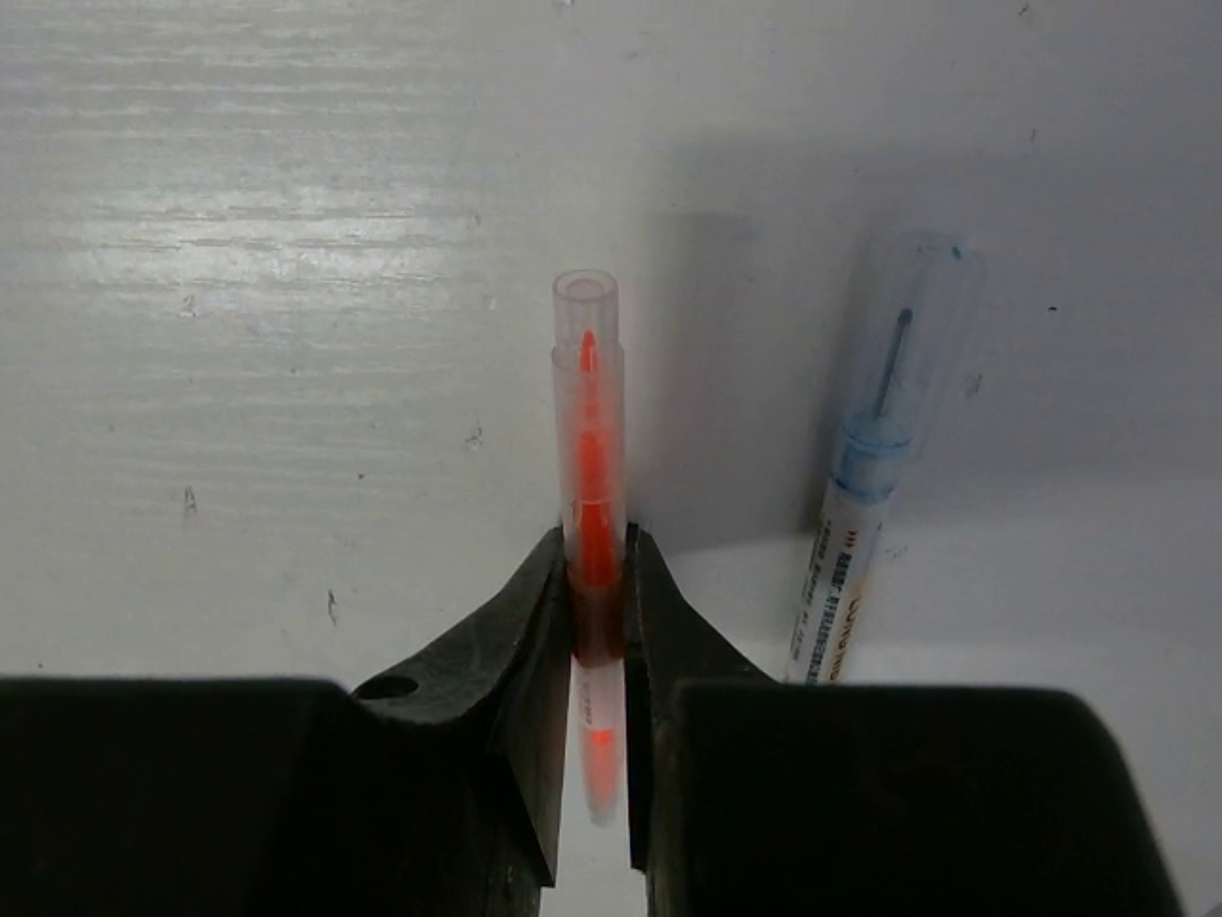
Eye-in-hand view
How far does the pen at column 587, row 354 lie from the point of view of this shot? I'd estimate 11.1cm.
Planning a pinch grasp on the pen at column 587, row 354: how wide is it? Somewhere near 1.0cm.
